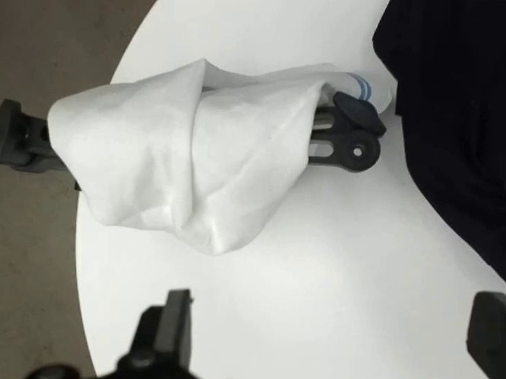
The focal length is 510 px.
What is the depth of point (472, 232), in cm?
52.5
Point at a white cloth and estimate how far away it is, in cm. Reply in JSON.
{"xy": [180, 144], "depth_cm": 31.1}
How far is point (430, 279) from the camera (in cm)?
55.2
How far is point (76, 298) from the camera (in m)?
1.429
